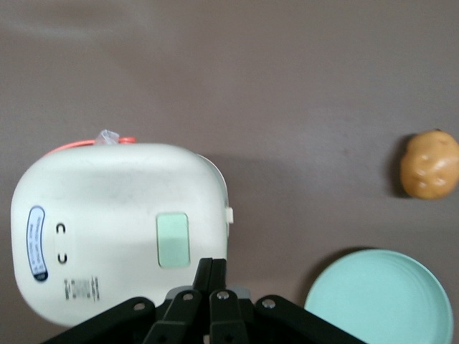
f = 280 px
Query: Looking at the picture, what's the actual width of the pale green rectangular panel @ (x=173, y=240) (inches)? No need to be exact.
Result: 1 in
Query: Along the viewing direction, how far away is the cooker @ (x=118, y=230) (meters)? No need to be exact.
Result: 0.22 m
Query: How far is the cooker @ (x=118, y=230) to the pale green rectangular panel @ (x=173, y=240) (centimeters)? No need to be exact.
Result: 5 cm
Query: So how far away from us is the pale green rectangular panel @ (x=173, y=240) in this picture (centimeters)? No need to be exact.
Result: 22 cm
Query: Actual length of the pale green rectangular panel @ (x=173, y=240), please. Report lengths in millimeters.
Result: 44 mm
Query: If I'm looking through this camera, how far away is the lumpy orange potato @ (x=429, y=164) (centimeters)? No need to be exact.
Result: 34 cm
